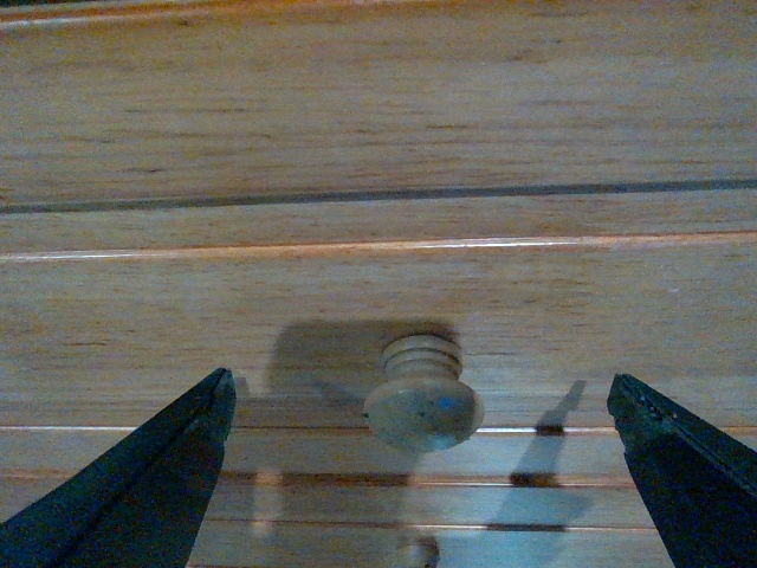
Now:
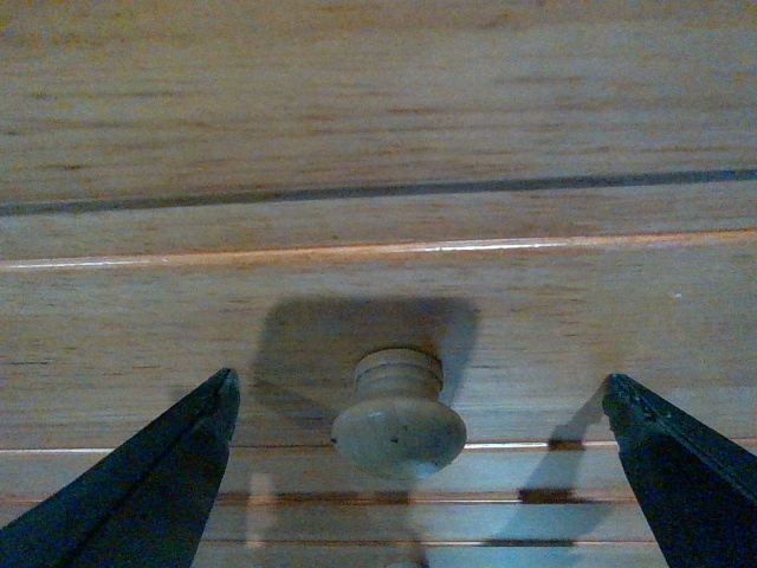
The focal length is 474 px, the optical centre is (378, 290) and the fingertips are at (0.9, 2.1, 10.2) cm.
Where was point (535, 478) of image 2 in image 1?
[523, 462]
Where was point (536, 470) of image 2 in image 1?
[524, 454]
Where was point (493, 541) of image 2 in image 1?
[492, 525]
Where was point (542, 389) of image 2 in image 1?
[550, 376]
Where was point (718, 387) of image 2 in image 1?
[711, 376]
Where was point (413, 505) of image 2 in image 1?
[417, 488]
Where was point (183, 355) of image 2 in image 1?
[219, 343]
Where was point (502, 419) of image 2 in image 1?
[512, 403]
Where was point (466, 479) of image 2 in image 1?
[465, 462]
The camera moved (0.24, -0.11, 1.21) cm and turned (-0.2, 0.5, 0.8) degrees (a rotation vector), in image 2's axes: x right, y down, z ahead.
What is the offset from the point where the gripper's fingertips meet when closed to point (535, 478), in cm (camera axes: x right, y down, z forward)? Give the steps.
Same point in image 1: (523, 462)
Lens distortion: small
With the camera's turn undone = (523, 462) rotated by (0.2, -0.5, -0.8) degrees = (521, 458)
Shift in y = 458 - 478 = -20 px
Pixels from centre = 458 - 290 = 168 px
Depth = (focal length * move down - pixels from centre * move ahead) / shift = (474 * (-0.11) - 168 * 1.21) / (-20) = (-52.14 - 203.28) / (-20) = -255.42 / (-20) = 12.8 cm
Right of the camera = (x - centre x) * depth / focal length = (535 - 378) * 12.8 / 474 = 4.2 cm
Down from the camera = (y - centre y) * depth / focal length = (478 - 290) * 12.8 / 474 = 5.1 cm
From the fingertips = (right, down, depth) - fingertips = (4.2, 5.1, 12.8) - (0.9, 2.1, 10.2) = (3.3, 3.0, 2.6) cm
Between the fingers? no
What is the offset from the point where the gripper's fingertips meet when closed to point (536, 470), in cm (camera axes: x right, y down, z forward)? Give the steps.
Same point in image 1: (524, 454)
Lens distortion: small
With the camera's turn undone = (524, 454) rotated by (0.2, -0.5, -0.8) degrees = (522, 450)
Shift in y = 450 - 470 = -20 px
Pixels from centre = 450 - 290 = 160 px
Depth = (focal length * move down - pixels from centre * move ahead) / shift = (474 * (-0.11) - 160 * 1.21) / (-20) = (-52.14 - 193.6) / (-20) = -245.74 / (-20) = 12.3 cm
Right of the camera = (x - centre x) * depth / focal length = (536 - 378) * 12.3 / 474 = 4.1 cm
Down from the camera = (y - centre y) * depth / focal length = (470 - 290) * 12.3 / 474 = 4.7 cm
From the fingertips = (right, down, depth) - fingertips = (4.1, 4.7, 12.3) - (0.9, 2.1, 10.2) = (3.2, 2.6, 2.1) cm
Between the fingers? no
